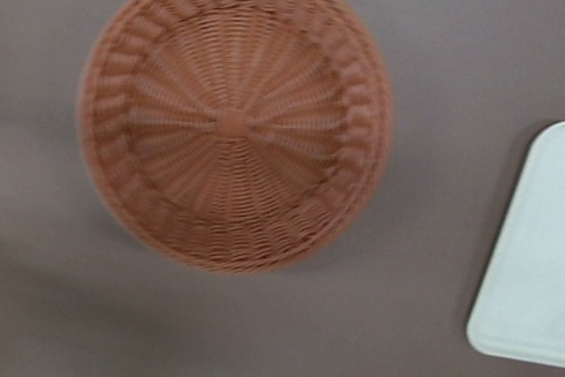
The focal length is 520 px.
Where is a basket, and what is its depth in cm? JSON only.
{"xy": [237, 93], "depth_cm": 51.9}
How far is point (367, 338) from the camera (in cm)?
60.6
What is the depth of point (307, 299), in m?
0.598
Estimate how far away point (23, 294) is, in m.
0.635
